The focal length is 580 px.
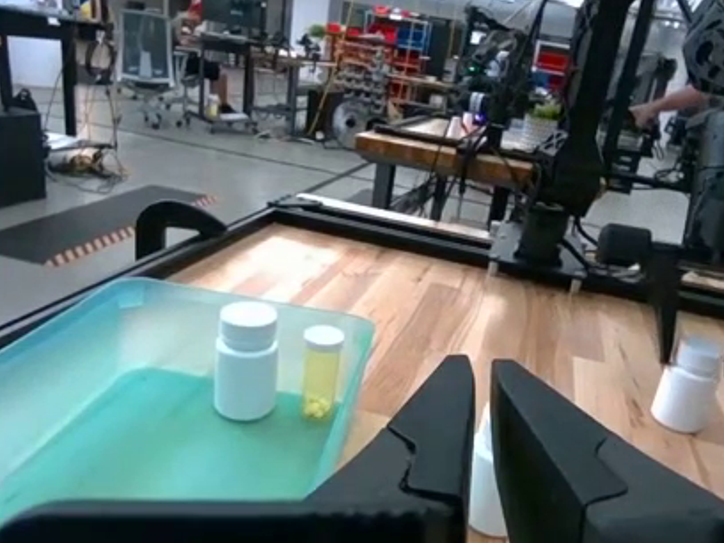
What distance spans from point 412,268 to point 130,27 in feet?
18.388

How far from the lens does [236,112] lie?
5.899m

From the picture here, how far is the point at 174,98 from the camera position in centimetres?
578.8

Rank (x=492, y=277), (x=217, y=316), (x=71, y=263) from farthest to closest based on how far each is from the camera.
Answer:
(x=71, y=263), (x=492, y=277), (x=217, y=316)

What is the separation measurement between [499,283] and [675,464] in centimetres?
34.3

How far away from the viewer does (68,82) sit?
399.9 cm

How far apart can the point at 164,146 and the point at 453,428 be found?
530.3 cm

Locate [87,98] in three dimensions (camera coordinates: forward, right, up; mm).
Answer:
(5430, -2392, 1523)

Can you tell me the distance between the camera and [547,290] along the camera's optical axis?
700 millimetres

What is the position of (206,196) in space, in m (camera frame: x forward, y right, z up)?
(3.802, -0.966, 0.475)

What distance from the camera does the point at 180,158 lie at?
4674 mm

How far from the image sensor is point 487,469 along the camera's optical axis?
0.998ft

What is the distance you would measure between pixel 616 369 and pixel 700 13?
321mm

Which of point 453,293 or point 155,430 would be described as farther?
point 453,293

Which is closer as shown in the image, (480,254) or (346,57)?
(480,254)

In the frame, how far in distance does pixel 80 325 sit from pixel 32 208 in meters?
3.421

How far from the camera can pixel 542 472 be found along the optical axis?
7.6 centimetres

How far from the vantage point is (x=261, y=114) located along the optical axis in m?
5.948

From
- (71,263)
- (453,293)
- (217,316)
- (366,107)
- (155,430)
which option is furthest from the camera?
(366,107)

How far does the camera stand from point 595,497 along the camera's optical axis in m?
0.059

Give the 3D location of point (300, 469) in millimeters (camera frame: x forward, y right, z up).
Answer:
(358, -37, -122)

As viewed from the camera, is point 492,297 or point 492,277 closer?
point 492,297

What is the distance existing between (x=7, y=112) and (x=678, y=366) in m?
3.705
